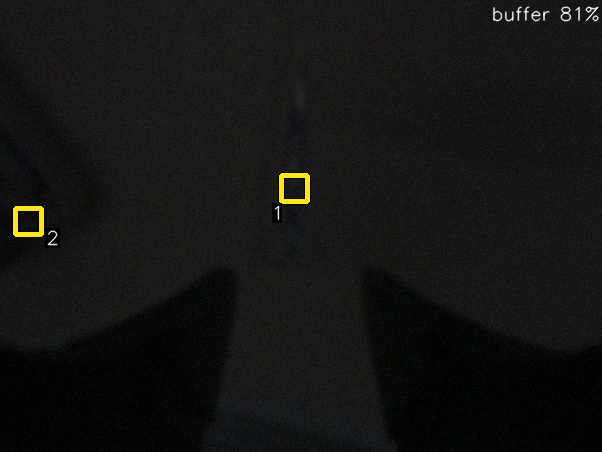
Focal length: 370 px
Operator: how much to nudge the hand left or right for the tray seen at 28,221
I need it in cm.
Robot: Should be 24.6 cm to the left.
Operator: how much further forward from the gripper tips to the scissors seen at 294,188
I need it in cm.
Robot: Still 12.3 cm.
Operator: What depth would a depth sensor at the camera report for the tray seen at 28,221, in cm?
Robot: 33.8 cm or so.
